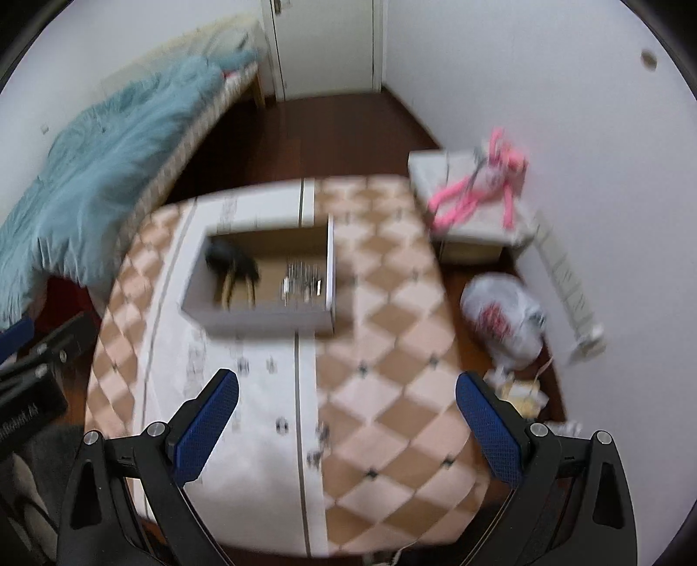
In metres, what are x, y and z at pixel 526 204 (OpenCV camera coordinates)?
(0.557, -0.285, 0.664)

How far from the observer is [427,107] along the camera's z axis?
1191mm

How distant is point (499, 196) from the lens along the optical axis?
0.73 m

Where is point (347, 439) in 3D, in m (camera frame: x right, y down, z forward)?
(0.001, 0.152, 0.255)

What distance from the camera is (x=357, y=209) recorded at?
422 mm

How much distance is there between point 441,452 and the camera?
24.1cm

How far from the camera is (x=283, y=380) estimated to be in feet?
0.95

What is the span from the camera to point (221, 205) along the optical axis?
1.468ft

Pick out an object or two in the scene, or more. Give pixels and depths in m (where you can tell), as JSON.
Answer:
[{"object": "plastic bag", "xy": [501, 318], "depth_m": 0.588}, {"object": "silver chain", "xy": [303, 279]}, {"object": "pink plush toy", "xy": [475, 183], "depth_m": 0.731}, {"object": "black band", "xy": [227, 257]}]

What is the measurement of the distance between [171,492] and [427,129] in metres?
1.68

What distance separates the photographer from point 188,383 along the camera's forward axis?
11.21 inches

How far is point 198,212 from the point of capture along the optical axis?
0.44 m

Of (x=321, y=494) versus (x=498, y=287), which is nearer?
(x=321, y=494)

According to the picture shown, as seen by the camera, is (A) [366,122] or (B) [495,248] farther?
(A) [366,122]

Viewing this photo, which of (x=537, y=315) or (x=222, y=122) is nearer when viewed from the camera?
(x=537, y=315)

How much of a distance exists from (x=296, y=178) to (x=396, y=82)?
126.1 cm

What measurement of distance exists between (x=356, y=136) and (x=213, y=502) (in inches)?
66.49

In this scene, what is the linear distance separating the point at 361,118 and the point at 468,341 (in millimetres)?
1580
